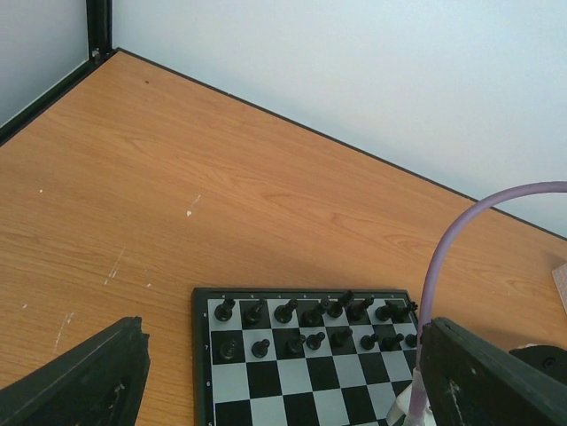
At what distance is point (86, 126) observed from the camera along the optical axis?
456 mm

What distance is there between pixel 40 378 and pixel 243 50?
24.37 inches

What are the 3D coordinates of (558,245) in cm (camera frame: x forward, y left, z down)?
(72.7, -59.0, 6.6)

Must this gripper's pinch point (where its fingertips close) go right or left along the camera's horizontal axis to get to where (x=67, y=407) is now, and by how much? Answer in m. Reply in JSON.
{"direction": "left", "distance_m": 0.040}

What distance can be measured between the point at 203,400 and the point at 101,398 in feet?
0.812

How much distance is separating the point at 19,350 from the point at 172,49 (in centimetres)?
52.4

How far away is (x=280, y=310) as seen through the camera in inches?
14.23

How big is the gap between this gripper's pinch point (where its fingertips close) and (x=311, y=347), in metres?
0.280

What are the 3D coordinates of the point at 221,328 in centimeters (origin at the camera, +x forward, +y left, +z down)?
(33.5, 5.7, 11.1)

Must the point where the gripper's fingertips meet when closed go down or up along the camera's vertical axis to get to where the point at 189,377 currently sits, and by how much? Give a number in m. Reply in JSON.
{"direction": "down", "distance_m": 0.113}

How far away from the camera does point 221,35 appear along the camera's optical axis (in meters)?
0.582

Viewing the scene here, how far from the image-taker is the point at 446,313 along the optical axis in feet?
1.578

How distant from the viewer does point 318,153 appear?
60.9 cm

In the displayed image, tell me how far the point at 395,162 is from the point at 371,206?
0.196 meters

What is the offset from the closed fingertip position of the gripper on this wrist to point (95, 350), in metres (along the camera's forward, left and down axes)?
(-0.024, 0.040, -0.007)

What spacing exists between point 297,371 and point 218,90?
51.7 cm

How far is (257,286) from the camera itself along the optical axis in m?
0.399

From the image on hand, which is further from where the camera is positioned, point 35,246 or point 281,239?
point 281,239

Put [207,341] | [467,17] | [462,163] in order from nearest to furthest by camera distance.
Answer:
[207,341], [467,17], [462,163]

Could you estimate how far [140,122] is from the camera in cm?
49.8

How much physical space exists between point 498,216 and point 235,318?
620 mm

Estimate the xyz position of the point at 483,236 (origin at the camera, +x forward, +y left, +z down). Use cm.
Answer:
(64.1, -37.8, 4.2)

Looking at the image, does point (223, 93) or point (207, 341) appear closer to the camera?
point (207, 341)

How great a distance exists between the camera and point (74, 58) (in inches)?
22.70

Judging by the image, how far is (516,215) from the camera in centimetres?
77.4

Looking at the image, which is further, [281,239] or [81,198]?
[281,239]

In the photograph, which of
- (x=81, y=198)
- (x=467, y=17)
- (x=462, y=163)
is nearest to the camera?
(x=81, y=198)
